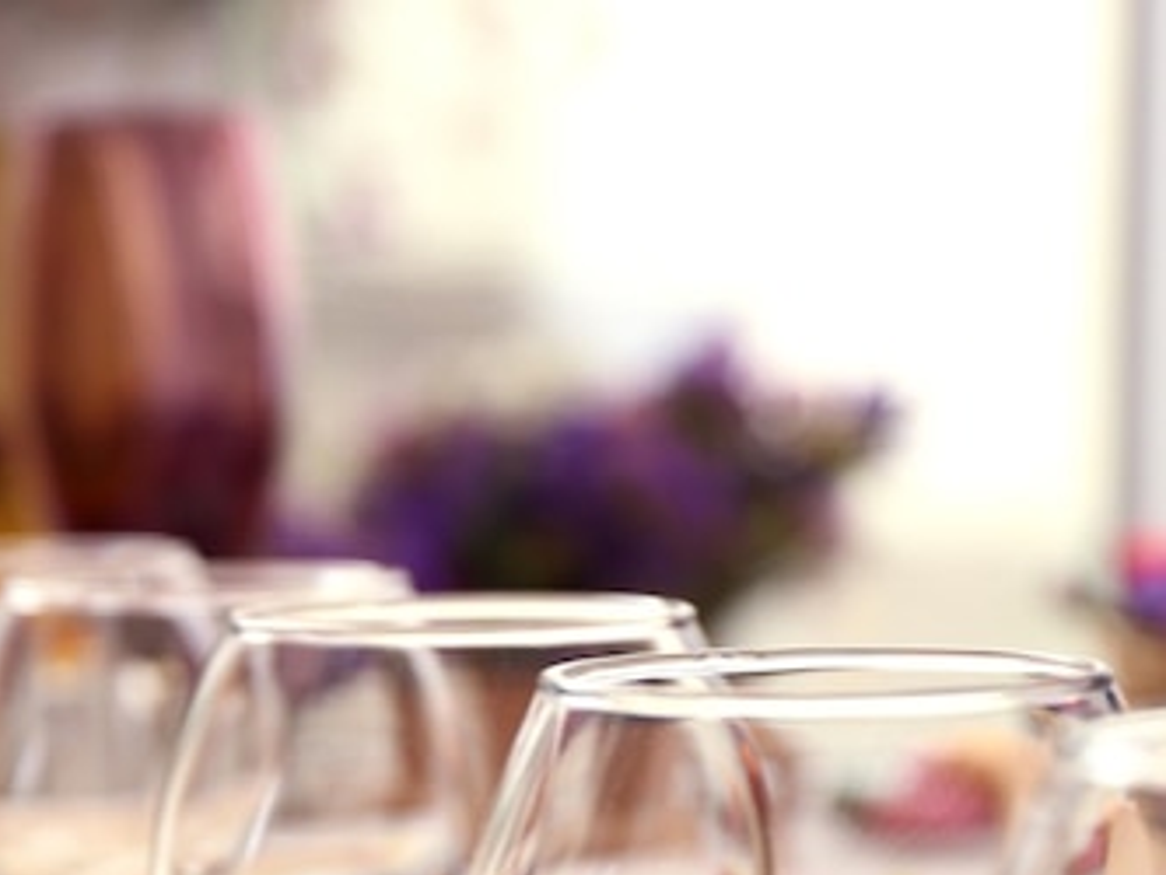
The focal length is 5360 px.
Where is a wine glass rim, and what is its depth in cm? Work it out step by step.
Pixel: (817, 691)
Edges: (544, 684), (1111, 677)
Apparent size = sqrt((1111 - 544)^2 + (684 - 677)^2) = 567 px
True size ≈ 6.8 cm
Depth = focal length * true size / apparent size = 5360 * 6.8 / 567 = 64.3 cm
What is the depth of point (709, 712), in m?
0.640
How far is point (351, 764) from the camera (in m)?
0.799
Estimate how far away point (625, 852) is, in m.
0.668
